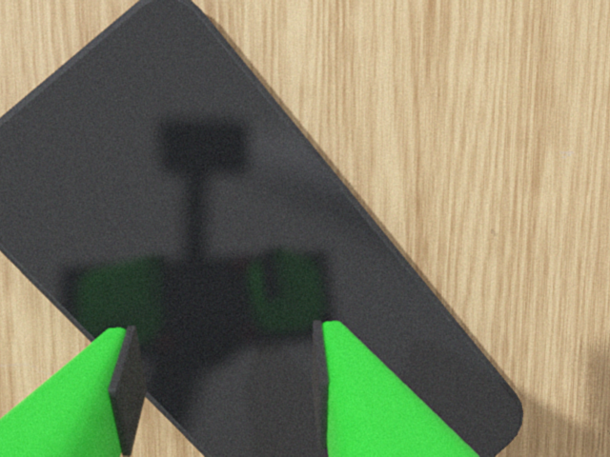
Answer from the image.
Operator: How much distance separates the camera from the phone seen at [211, 240] in mm?
Robot: 151 mm.
Operator: How much distance separates the camera from pixel [504, 194] in mm?
Robot: 171 mm.
Operator: How much distance separates the camera from pixel [159, 260] in mm?
Robot: 150 mm.
Operator: How much distance separates the camera from pixel [290, 324] in mm?
Robot: 158 mm.
